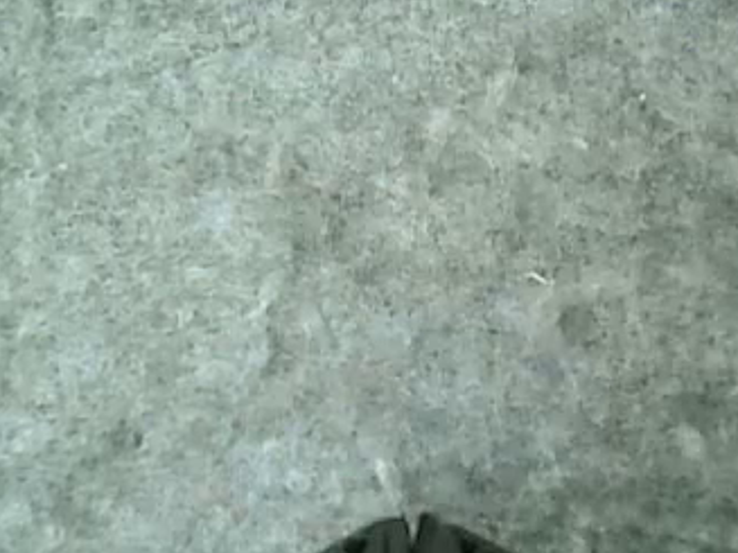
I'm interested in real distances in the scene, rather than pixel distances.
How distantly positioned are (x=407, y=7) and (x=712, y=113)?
0.058 m

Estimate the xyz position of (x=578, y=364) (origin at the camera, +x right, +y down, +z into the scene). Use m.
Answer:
(0.034, 0.014, 0.162)

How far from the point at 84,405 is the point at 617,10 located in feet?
0.376

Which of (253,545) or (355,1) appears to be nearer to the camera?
(253,545)

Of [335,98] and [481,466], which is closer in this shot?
[481,466]

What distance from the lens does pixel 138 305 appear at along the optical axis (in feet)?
0.560

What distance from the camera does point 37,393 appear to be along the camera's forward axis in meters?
0.166

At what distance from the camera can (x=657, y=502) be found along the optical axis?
6.00 inches

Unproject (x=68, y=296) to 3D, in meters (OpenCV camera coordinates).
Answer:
(-0.048, 0.004, 0.172)

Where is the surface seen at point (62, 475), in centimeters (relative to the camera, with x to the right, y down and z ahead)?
(-4.7, 3.1, 16.1)

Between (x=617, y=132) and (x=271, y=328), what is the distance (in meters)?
0.068

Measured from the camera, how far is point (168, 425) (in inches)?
6.41

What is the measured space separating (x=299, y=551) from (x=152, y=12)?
0.100 m

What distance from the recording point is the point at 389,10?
0.189m

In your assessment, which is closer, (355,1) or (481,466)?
(481,466)

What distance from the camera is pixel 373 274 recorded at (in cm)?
17.0

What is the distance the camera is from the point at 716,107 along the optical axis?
0.584 ft

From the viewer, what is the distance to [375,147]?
7.05 inches

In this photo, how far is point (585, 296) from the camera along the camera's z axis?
0.545 ft

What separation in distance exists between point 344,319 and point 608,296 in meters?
0.044
